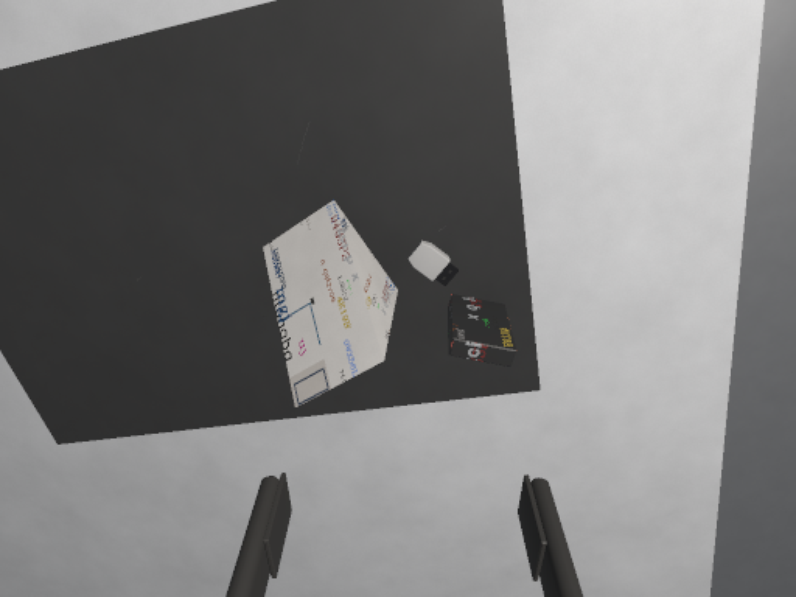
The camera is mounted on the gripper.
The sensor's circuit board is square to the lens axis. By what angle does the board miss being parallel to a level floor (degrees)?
26

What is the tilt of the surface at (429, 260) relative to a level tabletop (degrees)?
1

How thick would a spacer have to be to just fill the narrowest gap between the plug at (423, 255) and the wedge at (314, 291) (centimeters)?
2

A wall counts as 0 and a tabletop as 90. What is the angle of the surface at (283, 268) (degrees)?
39

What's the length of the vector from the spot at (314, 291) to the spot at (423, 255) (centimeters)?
7

